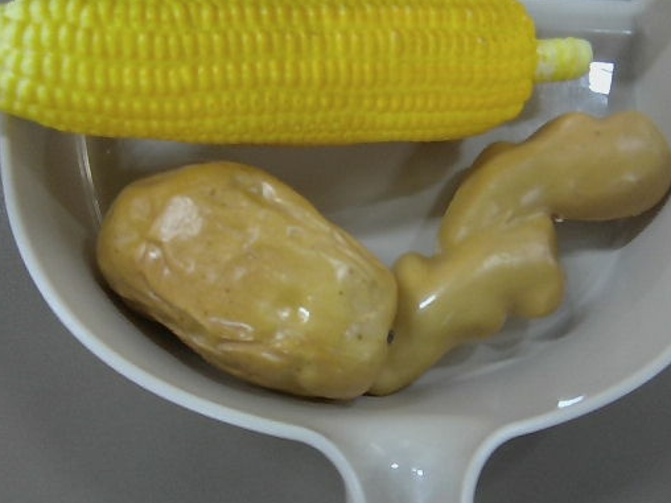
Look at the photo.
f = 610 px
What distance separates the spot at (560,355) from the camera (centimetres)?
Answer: 20.2 cm
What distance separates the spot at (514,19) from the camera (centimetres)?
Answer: 18.5 cm
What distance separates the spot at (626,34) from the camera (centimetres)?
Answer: 22.9 cm
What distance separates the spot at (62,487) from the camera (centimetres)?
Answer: 20.4 cm
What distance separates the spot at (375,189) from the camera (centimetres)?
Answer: 22.3 cm
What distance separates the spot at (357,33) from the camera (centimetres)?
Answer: 17.0 cm
